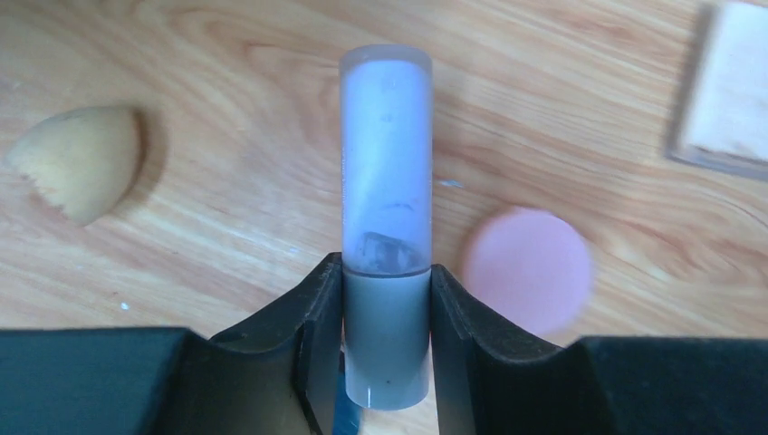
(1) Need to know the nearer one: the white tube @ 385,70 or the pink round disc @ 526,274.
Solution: the white tube
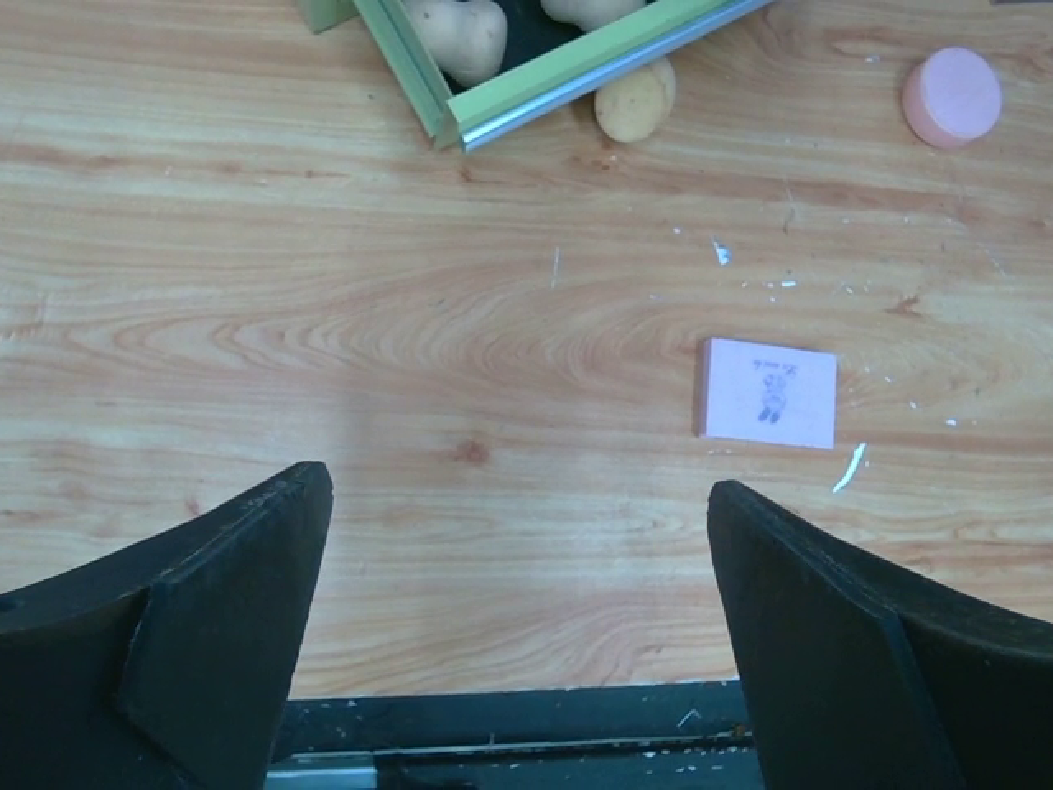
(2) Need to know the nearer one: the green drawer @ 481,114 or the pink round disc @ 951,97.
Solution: the green drawer
